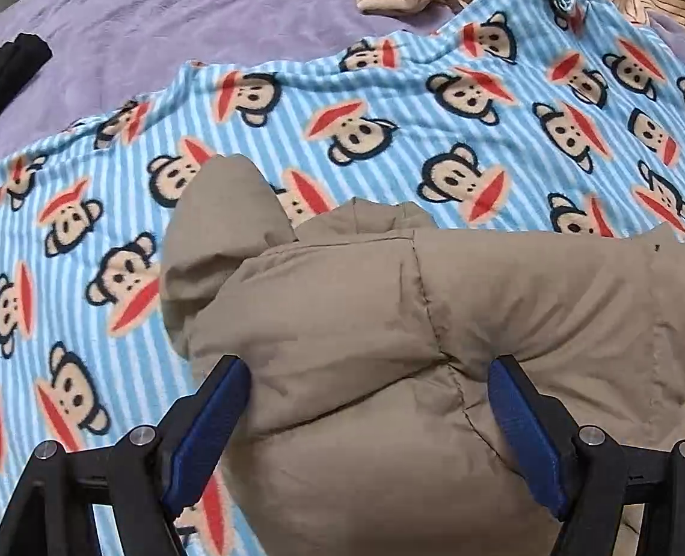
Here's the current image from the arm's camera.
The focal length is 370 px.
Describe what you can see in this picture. A puffy tan padded item, which looks like a jacket, lies on a blue and white striped fabric printed with cartoon monkey faces. A purple cloth is visible behind it, and two black gripper fingers with blue pads reach in from the bottom of the view.
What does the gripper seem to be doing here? Handling or folding a garment
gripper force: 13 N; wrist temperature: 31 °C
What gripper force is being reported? 13 N
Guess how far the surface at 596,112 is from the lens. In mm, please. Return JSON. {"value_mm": 297}
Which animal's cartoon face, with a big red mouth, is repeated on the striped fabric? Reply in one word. Monkey
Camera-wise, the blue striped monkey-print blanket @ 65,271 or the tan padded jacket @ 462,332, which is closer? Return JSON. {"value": "tan padded jacket"}
